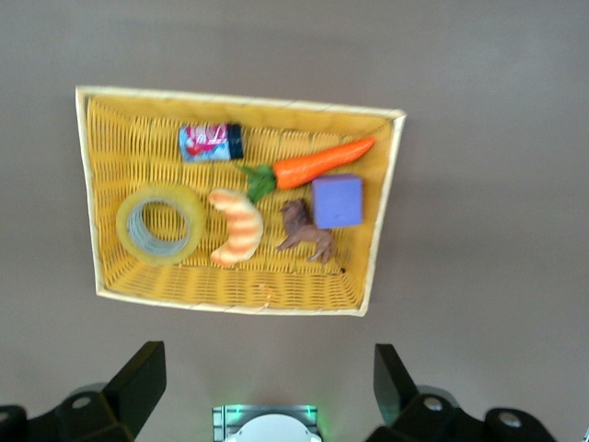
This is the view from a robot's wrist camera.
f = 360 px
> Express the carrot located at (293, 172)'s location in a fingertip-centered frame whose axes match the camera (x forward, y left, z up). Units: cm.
(30.7, -0.6, 12.5)
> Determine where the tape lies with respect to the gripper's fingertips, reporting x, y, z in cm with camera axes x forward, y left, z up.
(33.3, 18.9, 2.0)
